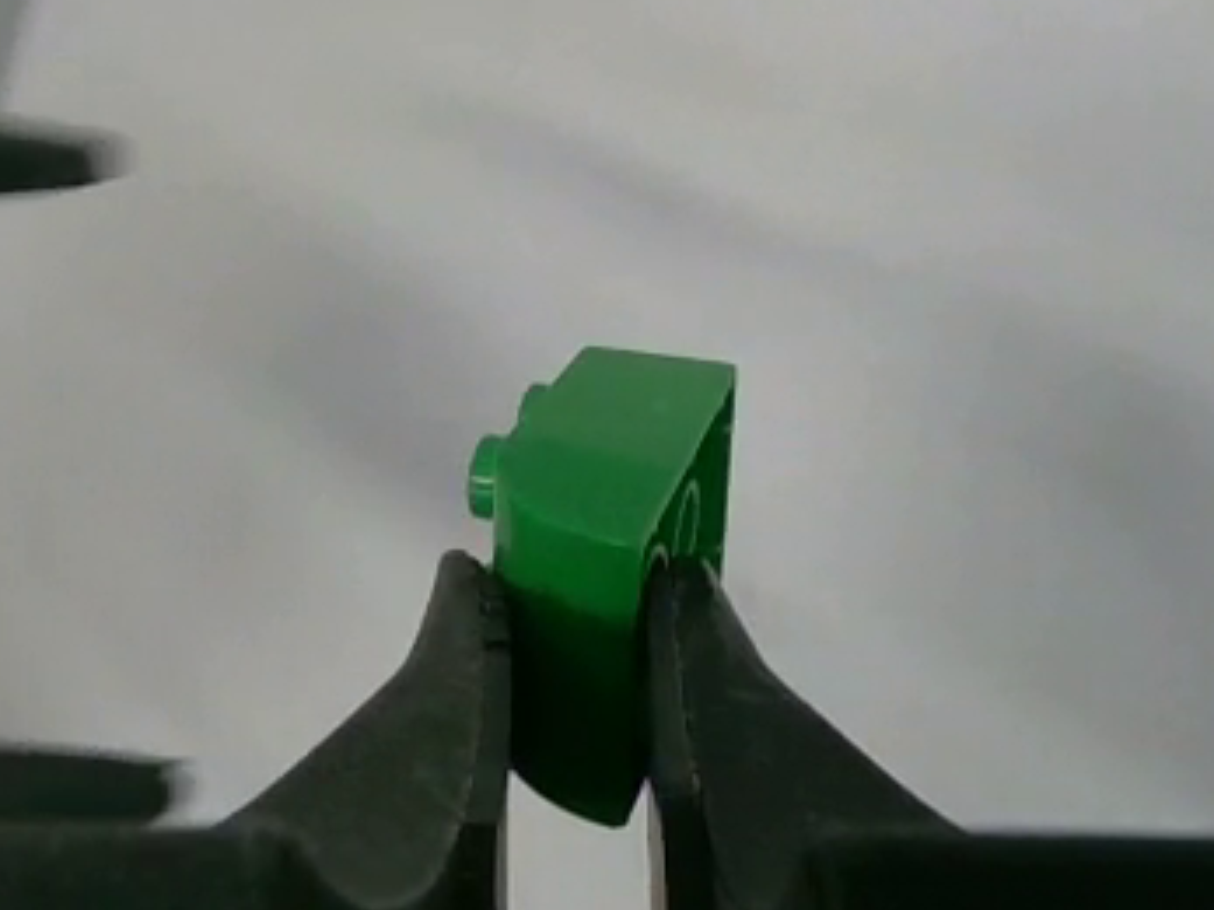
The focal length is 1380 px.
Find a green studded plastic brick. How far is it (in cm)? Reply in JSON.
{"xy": [607, 484], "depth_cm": 12.8}
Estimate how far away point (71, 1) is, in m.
0.687
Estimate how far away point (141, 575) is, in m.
0.611
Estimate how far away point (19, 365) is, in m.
0.694
